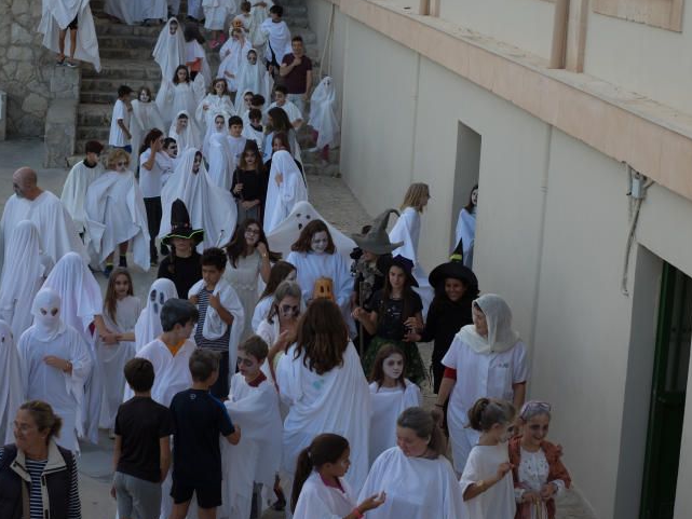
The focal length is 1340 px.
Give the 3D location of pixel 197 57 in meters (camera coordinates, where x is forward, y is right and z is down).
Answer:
(21.82, -2.43, -3.30)

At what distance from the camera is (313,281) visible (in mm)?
10615

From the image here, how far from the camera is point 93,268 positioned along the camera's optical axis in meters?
15.3

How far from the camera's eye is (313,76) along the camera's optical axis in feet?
76.2

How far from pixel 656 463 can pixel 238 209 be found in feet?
23.0

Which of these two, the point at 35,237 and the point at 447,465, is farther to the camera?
the point at 35,237

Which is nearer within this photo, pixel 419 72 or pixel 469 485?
pixel 469 485

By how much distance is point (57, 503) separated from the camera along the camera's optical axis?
21.4 ft

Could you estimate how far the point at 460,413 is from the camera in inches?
358

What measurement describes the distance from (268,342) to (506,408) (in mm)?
2386

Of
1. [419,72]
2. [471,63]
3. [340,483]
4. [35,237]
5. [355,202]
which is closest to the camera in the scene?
[340,483]

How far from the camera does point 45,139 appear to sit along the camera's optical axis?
813 inches

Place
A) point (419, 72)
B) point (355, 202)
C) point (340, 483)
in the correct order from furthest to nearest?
point (355, 202) → point (419, 72) → point (340, 483)

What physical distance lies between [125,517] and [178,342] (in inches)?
49.1

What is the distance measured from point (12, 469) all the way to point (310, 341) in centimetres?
234

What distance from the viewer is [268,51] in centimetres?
2286

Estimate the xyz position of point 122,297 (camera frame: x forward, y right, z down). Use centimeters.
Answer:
(991, -166, 28)

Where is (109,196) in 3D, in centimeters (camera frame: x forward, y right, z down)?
(1459, -259, -68)

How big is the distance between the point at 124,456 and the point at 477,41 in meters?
6.72

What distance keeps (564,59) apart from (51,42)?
13370 mm

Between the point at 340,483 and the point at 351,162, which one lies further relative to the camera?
the point at 351,162

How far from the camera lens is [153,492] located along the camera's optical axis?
24.9ft

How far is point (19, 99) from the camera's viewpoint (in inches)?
897
